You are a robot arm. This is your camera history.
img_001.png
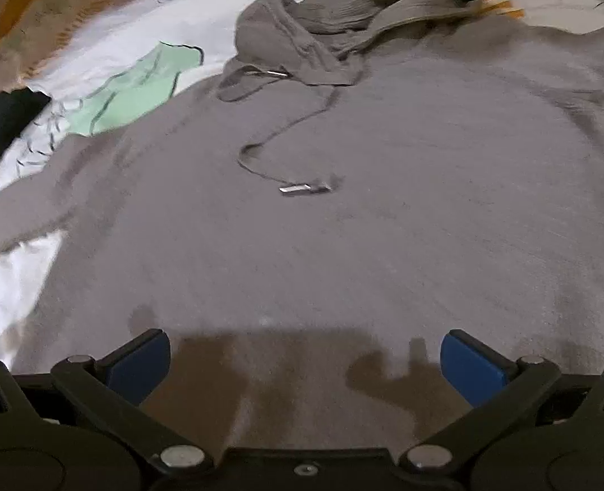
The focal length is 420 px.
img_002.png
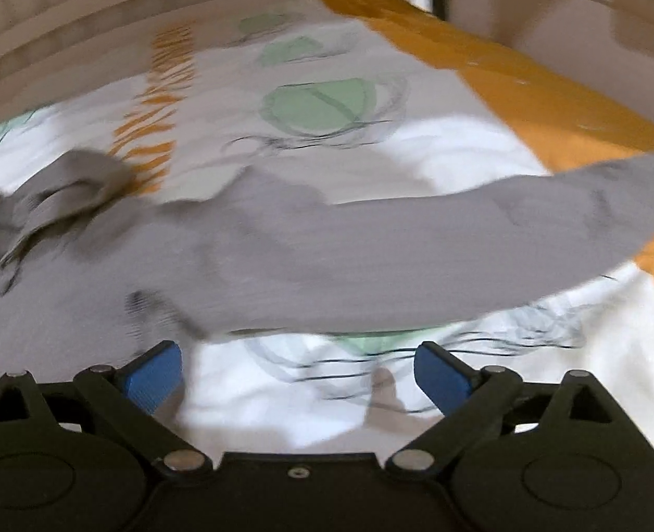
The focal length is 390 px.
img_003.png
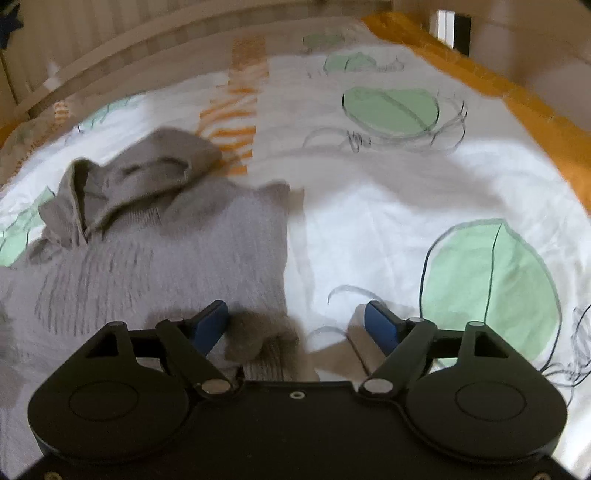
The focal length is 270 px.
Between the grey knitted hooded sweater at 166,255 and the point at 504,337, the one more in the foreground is the point at 504,337.
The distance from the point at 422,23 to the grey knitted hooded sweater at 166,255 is 37.9 inches.
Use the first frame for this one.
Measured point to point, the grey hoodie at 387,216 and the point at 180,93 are 11.2 inches apart.
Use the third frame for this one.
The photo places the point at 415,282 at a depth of 6.1 inches.
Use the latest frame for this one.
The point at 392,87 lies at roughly 13.5 inches from the camera.
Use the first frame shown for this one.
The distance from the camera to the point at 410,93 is 11.4 inches.
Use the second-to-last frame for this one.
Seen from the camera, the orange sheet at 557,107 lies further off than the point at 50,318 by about 3.5 inches.
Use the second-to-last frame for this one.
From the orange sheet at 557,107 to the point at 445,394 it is 14.2 inches.
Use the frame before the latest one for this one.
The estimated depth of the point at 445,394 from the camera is 4.3 inches.
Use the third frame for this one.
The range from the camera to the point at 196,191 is 9.1 inches.
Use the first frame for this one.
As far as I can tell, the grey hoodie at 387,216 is 9.1 inches from the camera.
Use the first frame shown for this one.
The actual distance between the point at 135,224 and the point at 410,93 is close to 8.9 inches.
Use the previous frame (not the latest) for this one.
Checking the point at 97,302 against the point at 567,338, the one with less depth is the point at 567,338.
